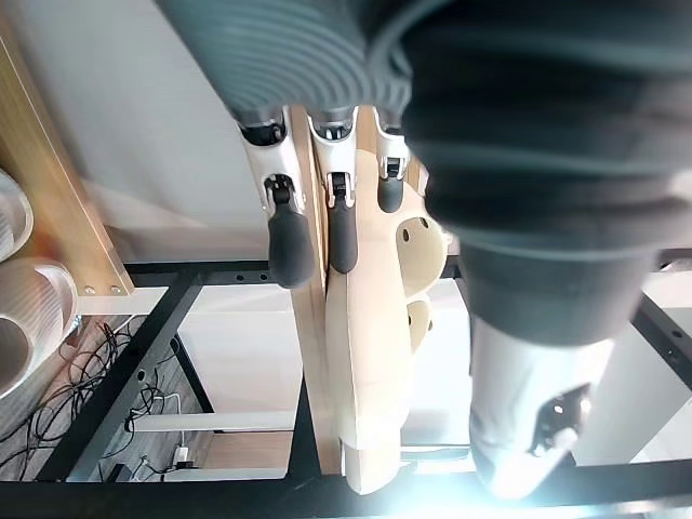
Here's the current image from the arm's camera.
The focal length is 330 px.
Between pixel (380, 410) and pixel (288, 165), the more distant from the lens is pixel (380, 410).
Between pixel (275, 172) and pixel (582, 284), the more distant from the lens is pixel (275, 172).
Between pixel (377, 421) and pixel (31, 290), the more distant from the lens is pixel (31, 290).
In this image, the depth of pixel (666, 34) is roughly 38 millimeters.
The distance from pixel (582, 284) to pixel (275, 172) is 88 millimeters.
